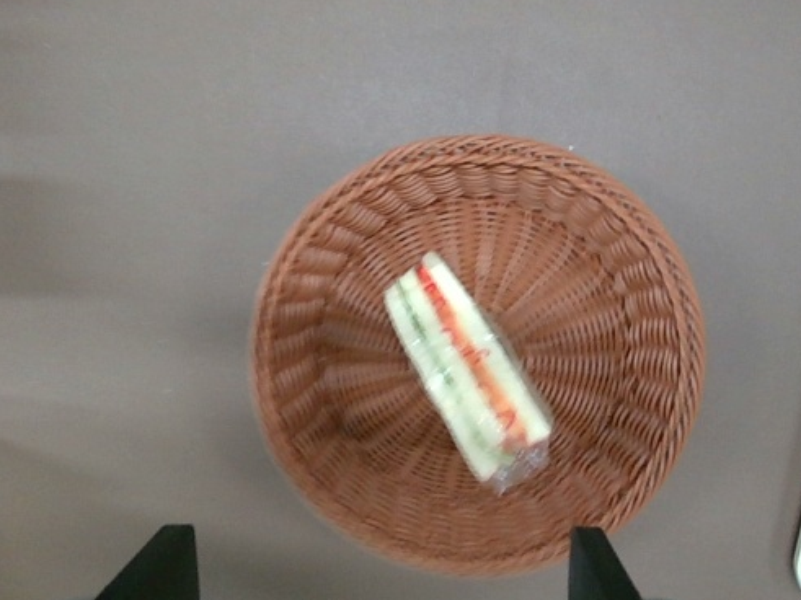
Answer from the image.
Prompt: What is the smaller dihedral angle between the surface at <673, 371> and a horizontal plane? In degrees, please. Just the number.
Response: 64

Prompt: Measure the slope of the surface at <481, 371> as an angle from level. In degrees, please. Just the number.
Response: 41

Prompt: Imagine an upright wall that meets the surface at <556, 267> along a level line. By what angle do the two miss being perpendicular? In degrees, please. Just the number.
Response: 7

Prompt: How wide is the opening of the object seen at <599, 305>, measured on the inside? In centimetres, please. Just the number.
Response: 27.3

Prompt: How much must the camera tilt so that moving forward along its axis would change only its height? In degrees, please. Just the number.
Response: 10

